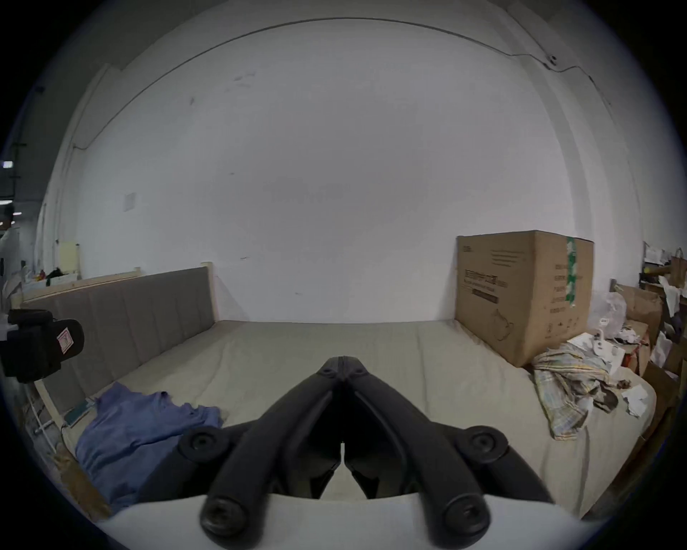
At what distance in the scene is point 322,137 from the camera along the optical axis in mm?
1004

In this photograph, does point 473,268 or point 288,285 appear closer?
point 473,268

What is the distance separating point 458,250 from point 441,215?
0.748 ft

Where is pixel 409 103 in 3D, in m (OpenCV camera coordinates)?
(0.422, -1.091, 0.942)

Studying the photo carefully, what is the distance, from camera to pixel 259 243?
43.14 inches

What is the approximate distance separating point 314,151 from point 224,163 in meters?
0.597

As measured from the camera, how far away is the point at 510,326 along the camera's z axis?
1.968 ft

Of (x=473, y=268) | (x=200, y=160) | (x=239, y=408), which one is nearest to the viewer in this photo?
(x=239, y=408)

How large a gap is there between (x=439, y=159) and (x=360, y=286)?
90.0 centimetres

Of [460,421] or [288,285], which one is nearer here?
[460,421]

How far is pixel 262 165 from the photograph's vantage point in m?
1.034

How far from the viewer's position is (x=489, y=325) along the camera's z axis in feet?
2.434

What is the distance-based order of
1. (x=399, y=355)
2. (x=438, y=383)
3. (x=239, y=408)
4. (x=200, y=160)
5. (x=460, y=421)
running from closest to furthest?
1. (x=460, y=421)
2. (x=239, y=408)
3. (x=438, y=383)
4. (x=399, y=355)
5. (x=200, y=160)

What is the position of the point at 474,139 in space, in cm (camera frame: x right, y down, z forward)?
(86.1, -88.7, 95.1)

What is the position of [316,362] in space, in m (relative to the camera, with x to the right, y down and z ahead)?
(-0.098, 0.323, 0.703)

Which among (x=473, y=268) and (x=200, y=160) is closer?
(x=473, y=268)

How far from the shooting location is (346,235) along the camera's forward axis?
3.542 ft

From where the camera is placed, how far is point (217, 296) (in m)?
1.141

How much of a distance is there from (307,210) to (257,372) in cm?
83.4

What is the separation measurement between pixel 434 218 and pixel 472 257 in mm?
305

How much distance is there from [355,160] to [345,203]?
0.853 feet

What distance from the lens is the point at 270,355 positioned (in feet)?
2.439

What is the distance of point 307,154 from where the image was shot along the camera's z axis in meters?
1.021
